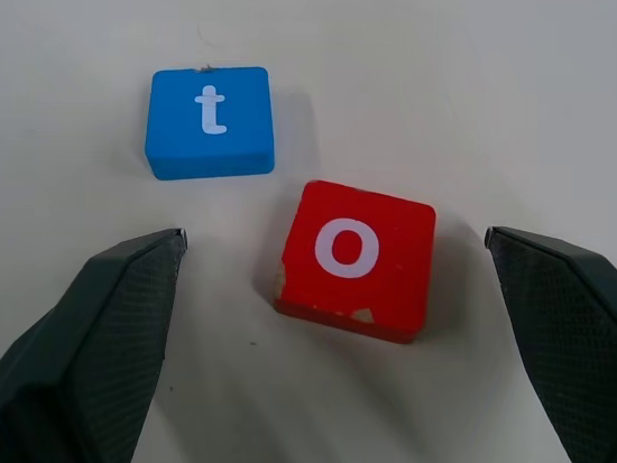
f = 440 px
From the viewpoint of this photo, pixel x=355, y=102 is 0.129 metres away.
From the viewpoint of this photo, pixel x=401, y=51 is 0.140 metres away.
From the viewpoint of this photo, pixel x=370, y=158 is 0.121 metres away.
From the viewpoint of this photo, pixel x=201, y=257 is 0.106 metres away.
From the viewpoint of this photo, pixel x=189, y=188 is 0.113 metres away.
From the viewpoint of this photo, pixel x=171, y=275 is 0.091 metres away.
